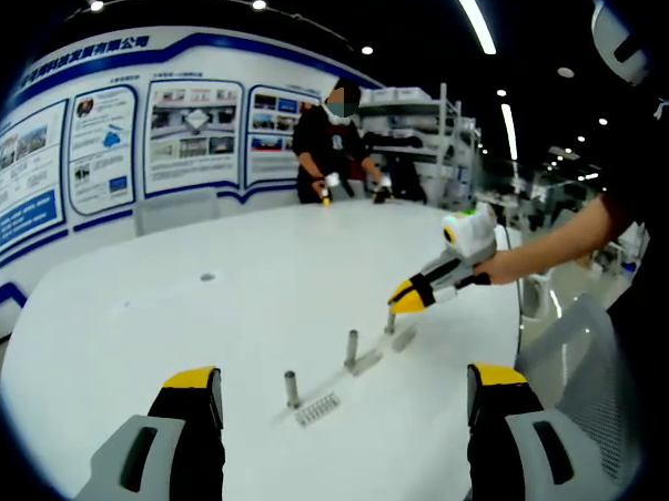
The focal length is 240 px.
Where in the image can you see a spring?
(317, 409)

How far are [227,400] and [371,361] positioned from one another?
0.198 meters

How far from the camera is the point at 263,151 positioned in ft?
7.390

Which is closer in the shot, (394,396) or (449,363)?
(394,396)

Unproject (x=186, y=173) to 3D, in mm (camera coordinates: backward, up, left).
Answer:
(-1752, 711, 1340)

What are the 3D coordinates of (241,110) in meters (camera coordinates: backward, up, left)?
(-1.900, 1.396, 0.926)

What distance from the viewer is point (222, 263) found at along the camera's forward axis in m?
0.570

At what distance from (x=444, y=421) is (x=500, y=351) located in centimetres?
18.4

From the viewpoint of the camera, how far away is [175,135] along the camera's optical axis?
153.9cm

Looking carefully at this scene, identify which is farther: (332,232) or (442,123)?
(442,123)

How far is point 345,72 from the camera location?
8.496ft

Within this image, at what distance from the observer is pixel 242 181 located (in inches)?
86.77

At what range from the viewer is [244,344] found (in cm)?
31.4

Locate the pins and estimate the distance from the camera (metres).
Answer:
(353, 347), 0.276 metres

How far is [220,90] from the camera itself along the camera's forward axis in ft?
5.438

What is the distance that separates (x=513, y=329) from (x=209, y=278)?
66.6 centimetres

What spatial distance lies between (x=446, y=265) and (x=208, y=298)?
1.444ft

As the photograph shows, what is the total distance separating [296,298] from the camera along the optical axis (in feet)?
1.450

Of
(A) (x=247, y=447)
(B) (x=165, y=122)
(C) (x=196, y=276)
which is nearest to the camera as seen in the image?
(A) (x=247, y=447)
